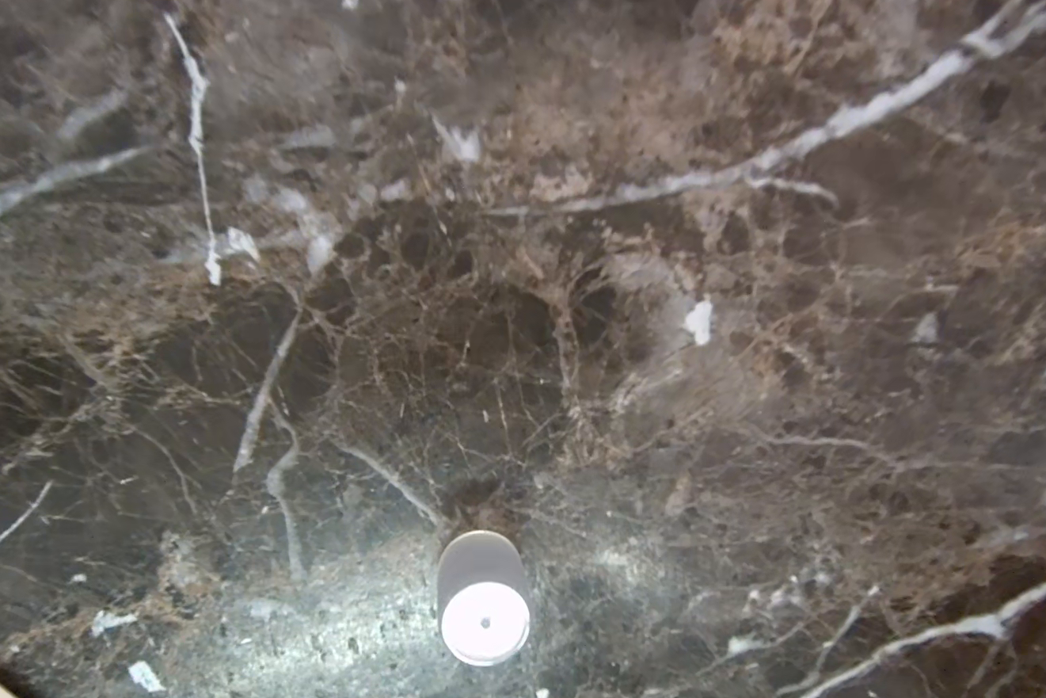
- the white cylinder width estimate: 0.9 inches
